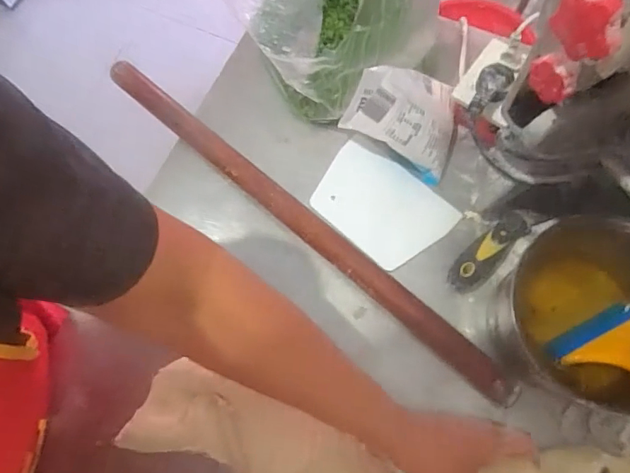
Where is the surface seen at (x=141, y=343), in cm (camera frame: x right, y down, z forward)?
(-18.3, 11.2, 50.3)

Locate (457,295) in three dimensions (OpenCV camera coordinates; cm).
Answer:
(14.8, 6.1, 48.9)

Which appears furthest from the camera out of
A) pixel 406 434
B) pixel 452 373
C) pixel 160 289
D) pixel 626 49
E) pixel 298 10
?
pixel 298 10

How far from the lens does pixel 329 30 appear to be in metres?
0.56

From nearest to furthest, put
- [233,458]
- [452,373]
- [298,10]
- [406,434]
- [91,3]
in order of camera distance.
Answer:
[406,434], [233,458], [452,373], [298,10], [91,3]

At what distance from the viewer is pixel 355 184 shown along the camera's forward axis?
1.768 feet

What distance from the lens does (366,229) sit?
0.52m

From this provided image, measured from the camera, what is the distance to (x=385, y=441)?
36.7 centimetres

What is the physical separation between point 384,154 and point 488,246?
0.16 m

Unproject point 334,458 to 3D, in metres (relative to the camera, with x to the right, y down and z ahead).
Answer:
(0.017, 0.190, 0.405)

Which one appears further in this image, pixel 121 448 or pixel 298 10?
pixel 298 10

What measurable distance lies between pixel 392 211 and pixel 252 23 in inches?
10.30

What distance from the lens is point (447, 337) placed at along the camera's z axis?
45.6 cm

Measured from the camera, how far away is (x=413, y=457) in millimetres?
367

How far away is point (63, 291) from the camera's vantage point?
26.4cm

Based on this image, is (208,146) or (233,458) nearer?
(233,458)

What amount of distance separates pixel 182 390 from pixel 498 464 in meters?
0.29

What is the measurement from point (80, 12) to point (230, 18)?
0.52 metres

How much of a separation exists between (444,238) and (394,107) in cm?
15.0

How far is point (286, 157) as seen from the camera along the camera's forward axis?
1.856ft

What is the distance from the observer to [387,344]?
483mm

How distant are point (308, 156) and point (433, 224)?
16.4cm

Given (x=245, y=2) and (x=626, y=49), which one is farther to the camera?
(x=245, y=2)
